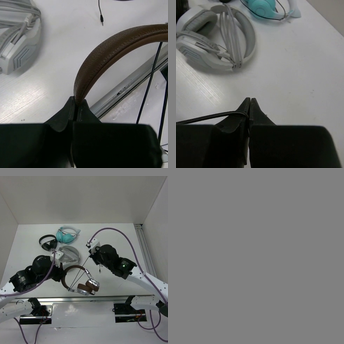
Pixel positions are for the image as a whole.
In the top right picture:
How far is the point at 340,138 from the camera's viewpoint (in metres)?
0.458

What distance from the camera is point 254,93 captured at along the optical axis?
0.417 m

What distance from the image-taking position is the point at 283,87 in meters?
0.446

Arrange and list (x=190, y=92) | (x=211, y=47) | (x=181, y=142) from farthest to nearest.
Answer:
(x=190, y=92), (x=211, y=47), (x=181, y=142)

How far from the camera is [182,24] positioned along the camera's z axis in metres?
0.322

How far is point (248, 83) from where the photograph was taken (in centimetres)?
41.9

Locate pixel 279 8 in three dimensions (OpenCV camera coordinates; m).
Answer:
(0.069, -0.274, 0.496)

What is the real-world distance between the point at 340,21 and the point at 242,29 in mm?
385

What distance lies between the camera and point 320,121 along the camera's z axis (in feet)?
1.485

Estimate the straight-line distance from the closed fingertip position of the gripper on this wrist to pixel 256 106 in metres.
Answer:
0.037

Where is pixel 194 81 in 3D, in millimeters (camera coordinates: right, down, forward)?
(-184, -5, 379)

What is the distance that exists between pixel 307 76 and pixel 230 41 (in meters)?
0.284

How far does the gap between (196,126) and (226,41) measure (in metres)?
0.422

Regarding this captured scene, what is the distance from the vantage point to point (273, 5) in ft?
1.430

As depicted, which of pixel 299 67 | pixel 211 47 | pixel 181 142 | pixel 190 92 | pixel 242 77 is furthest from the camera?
pixel 299 67

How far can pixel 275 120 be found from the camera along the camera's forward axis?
1.360 ft

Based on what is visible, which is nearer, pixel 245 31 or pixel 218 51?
pixel 218 51

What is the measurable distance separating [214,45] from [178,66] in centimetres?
13.5

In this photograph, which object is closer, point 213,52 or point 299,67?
point 213,52

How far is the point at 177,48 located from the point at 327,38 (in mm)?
524

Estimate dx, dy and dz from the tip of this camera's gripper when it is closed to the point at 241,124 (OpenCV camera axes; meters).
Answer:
(0.000, 0.005, -0.072)

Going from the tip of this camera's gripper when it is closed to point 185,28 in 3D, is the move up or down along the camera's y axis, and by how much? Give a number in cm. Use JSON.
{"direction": "up", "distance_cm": 15.4}

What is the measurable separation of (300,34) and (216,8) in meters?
0.307

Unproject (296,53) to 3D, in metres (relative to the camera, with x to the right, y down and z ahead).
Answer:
(0.129, -0.107, 0.490)

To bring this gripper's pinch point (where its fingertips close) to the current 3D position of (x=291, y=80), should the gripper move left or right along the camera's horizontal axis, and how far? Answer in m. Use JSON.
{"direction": "right", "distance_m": 0.115}

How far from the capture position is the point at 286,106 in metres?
0.434
